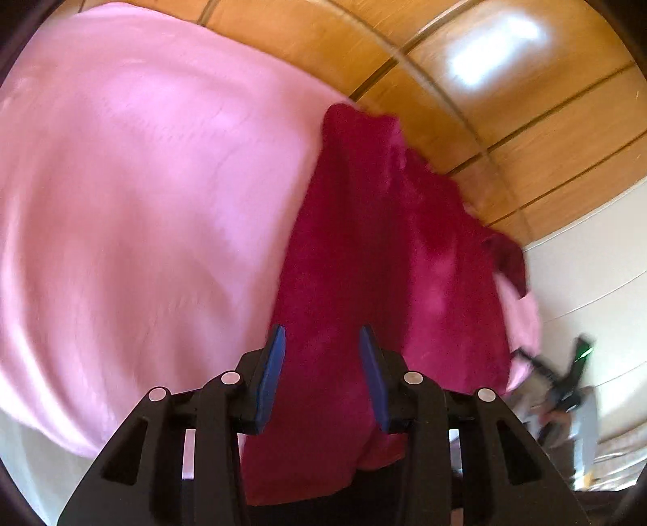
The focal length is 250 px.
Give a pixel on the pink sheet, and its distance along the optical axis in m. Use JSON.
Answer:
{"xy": [141, 202], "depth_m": 0.118}

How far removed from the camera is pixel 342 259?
0.647 ft

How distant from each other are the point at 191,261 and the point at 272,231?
0.211 feet

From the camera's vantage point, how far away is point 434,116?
0.482 m

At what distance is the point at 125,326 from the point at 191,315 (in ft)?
0.126

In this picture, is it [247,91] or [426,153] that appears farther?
[426,153]

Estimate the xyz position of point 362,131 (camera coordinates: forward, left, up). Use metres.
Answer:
(0.290, -0.053, 0.183)

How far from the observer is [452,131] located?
0.514m

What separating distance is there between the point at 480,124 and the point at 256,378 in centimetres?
71.9

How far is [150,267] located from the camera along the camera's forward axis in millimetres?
113

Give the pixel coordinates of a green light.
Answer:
(586, 352)

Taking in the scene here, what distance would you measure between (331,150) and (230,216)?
0.525 ft

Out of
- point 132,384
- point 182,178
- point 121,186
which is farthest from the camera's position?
point 182,178

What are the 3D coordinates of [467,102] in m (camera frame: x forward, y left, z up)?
(0.426, -0.348, 0.408)

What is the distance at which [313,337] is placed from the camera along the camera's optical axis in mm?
162

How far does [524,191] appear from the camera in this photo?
64.1 cm

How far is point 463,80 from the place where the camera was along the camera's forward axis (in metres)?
0.377

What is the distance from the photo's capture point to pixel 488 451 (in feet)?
0.141

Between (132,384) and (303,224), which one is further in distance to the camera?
(303,224)
